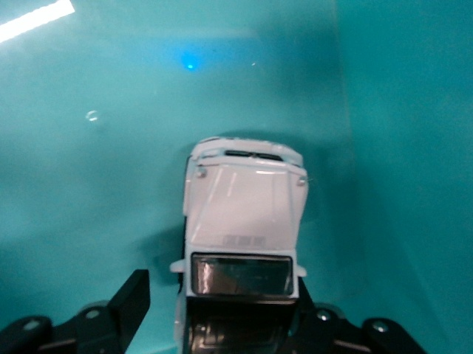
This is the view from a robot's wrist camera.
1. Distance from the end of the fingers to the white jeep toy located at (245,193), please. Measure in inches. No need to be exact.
~3 in
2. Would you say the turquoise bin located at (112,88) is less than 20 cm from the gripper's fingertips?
Yes
